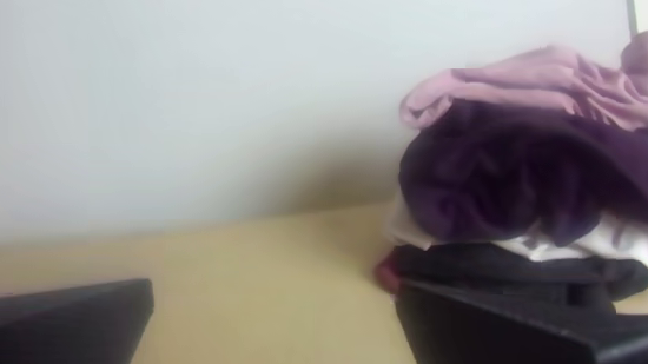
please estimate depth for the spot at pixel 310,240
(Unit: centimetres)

50.0 cm

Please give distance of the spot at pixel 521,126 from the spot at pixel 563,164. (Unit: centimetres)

4.4 cm

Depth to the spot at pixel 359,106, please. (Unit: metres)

0.647 m

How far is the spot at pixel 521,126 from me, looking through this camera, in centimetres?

26.2 cm

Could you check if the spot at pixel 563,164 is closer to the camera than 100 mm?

No

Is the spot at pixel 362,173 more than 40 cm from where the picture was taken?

Yes

